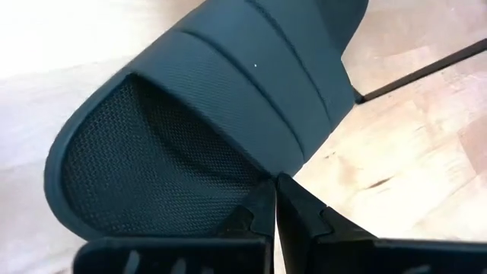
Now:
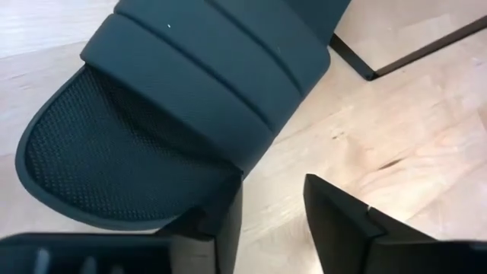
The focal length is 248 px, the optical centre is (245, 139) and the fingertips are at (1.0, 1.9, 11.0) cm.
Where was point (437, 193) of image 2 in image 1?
[423, 212]
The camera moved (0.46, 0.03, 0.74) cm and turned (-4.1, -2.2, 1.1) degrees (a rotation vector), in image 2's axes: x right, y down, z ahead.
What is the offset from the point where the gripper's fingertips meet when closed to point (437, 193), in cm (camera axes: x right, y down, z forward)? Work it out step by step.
Match in image 1: (423, 212)
Lens distortion: small
Corrected for the turn = (423, 212) rotated by (4.1, 2.2, -1.1) degrees = (436, 191)
Parallax in y = 191 − 193 = -2 px, too small to triangulate
Estimated depth ≈ 21.5 cm
Right of the camera ≈ 16.9 cm
Down from the camera ≈ 4.8 cm
Offset = (right, down, depth) − fingertips = (16.9, 4.8, 21.5) − (1.0, 1.9, 11.0) = (15.9, 2.9, 10.5) cm
Is that point where the fingertips would close? no
